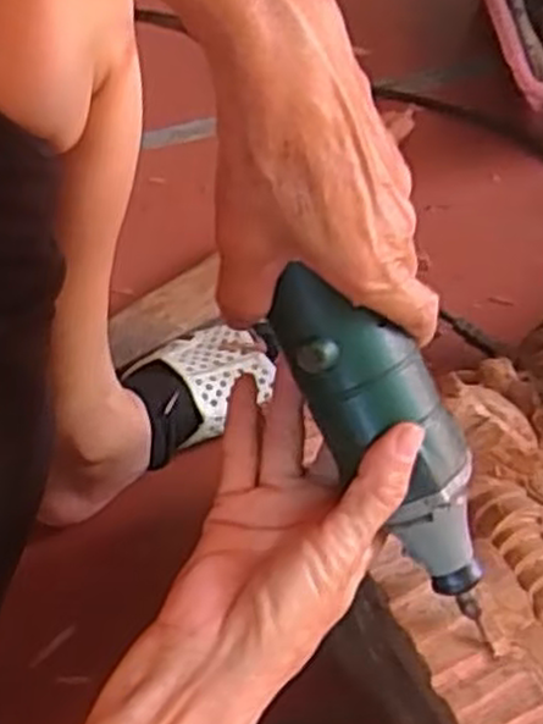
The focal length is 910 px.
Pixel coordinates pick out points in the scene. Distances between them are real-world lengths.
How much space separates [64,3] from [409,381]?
198mm

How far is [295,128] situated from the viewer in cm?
30.2

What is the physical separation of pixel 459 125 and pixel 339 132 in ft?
1.861

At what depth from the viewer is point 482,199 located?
80.4cm

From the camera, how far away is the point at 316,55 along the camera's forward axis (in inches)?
11.64

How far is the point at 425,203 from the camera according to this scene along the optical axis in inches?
31.46

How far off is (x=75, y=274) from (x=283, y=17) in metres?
0.217

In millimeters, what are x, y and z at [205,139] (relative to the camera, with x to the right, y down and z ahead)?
(-60, -203, 838)

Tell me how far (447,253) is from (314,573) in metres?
0.482

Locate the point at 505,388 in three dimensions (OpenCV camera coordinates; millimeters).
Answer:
(136, 16, 524)

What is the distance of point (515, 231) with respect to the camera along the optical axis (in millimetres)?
787

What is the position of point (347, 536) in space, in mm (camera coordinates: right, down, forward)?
(30, 68, 352)

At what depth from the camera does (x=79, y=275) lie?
0.470 metres

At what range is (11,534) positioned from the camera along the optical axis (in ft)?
1.499

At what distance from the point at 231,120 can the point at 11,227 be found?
117 millimetres

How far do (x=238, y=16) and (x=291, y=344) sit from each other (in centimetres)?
13.0

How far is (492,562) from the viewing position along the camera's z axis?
44.9cm

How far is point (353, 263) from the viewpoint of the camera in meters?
0.330
